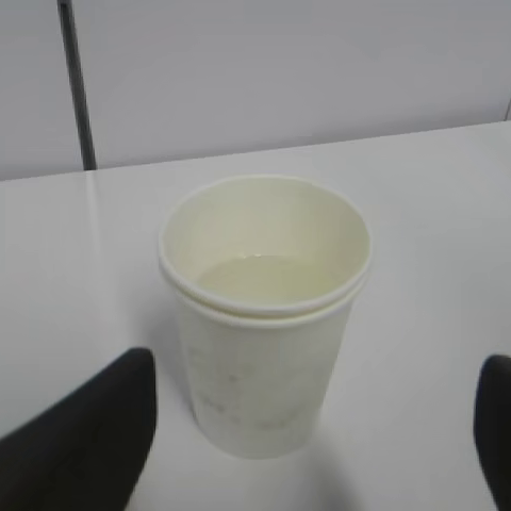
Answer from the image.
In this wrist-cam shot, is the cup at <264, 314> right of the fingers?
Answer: nope
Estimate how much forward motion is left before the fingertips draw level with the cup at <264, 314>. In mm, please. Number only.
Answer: 30
